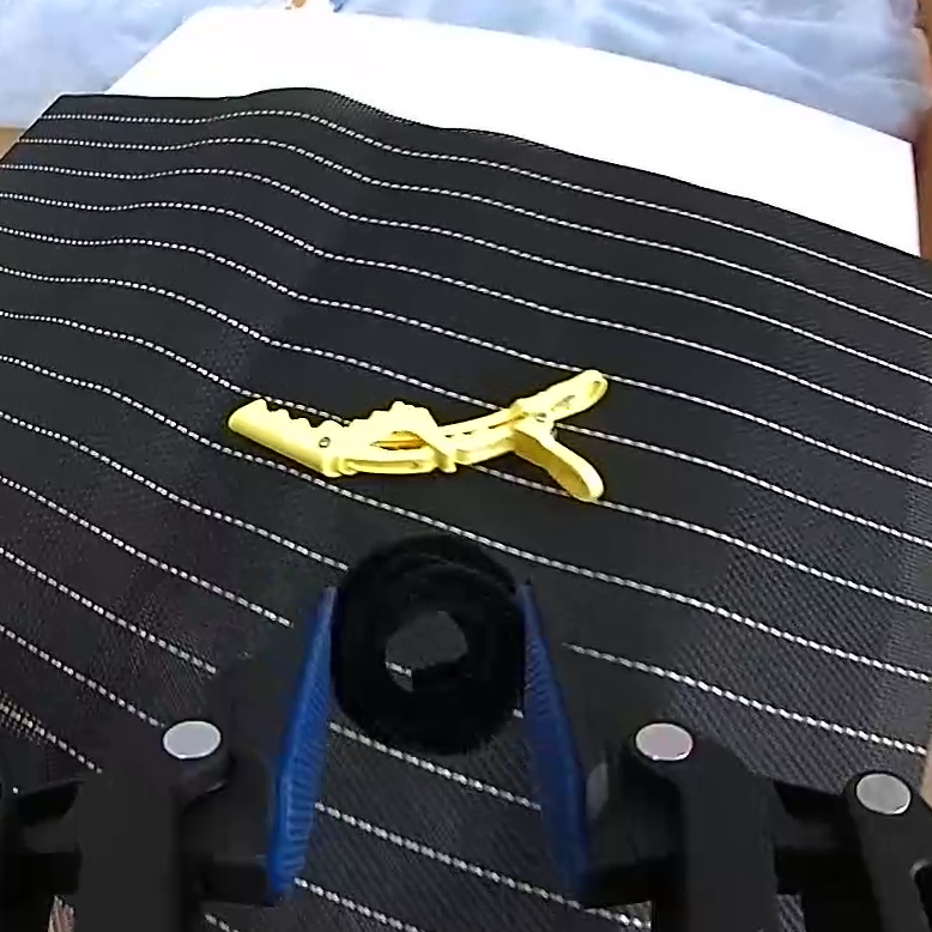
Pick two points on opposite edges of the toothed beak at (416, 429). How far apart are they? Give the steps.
True span ≈ 9.2 cm
Edges: (228, 423), (556, 434)
Span in the image = √((556 - 228)² + (434 - 423)²) = 328 px
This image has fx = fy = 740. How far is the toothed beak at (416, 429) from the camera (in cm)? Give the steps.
Depth = focal length × true span / span in the image = 740 × 9.2 / 328 = 20.8 cm
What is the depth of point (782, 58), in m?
0.33
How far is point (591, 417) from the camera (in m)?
0.21
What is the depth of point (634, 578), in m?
0.18
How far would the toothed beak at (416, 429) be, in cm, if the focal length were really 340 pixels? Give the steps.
Depth = focal length × true span / span in the image = 340 × 9.2 / 328 = 9.5 cm
